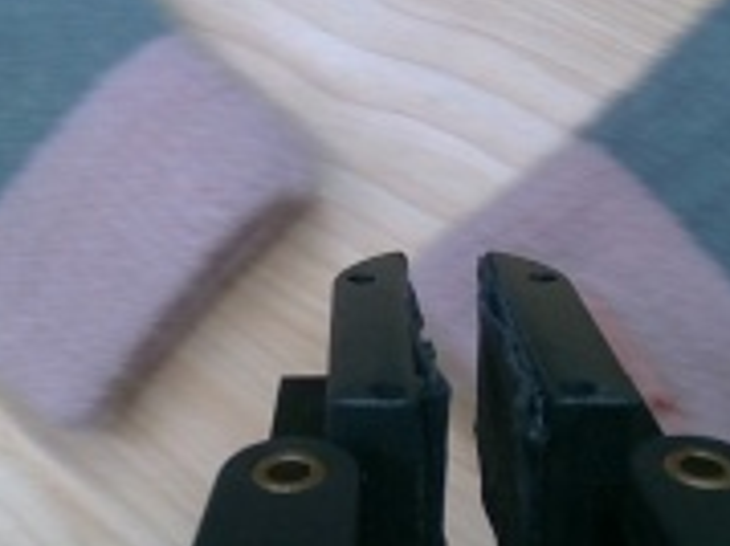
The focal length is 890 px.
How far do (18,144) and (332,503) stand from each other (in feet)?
0.533

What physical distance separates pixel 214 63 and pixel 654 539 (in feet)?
0.540

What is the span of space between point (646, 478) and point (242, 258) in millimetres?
137

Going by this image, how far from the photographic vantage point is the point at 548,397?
7.7 cm

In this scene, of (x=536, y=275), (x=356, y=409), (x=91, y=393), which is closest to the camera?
(x=356, y=409)

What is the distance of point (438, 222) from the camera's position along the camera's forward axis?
196mm

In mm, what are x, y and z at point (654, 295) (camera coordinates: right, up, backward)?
(58, -5, -177)

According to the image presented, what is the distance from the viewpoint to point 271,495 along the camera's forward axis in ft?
0.228

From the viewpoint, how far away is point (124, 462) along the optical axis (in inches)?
7.33

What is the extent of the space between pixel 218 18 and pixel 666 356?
13.2 centimetres

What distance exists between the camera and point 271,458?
0.244ft

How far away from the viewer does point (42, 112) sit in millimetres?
206

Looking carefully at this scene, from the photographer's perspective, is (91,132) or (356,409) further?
(91,132)

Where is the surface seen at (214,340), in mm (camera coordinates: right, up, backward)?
(-33, -15, -193)

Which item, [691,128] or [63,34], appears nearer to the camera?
[691,128]

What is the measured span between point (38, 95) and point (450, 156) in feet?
0.320

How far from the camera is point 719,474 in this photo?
2.86 inches

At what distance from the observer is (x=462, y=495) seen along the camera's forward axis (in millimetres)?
177

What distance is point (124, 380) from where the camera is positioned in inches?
7.34

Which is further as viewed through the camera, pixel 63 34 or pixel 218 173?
pixel 63 34

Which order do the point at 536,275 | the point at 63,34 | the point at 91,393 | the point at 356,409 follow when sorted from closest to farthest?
the point at 356,409 → the point at 536,275 → the point at 91,393 → the point at 63,34

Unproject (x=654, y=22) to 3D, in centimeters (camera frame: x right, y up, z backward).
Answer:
(6.7, 5.8, -20.5)
